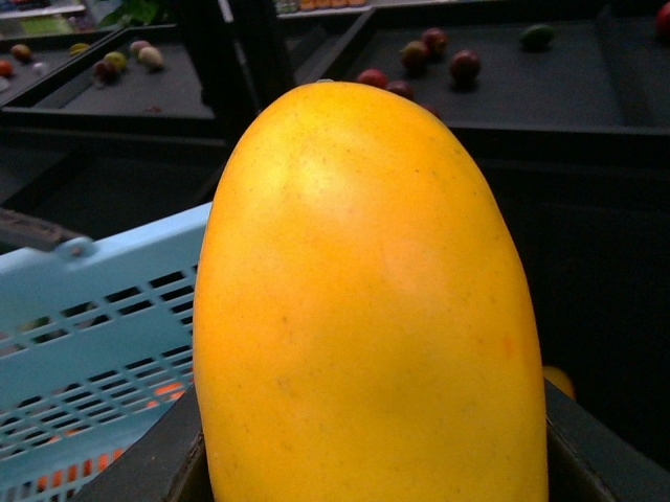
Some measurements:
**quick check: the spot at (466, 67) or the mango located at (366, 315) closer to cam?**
the mango located at (366, 315)

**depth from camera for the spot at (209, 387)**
66 mm

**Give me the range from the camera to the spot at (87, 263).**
249 mm

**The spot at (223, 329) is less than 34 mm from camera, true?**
no

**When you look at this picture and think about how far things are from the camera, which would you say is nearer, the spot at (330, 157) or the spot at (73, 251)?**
the spot at (330, 157)

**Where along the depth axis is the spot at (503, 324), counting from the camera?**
63 mm

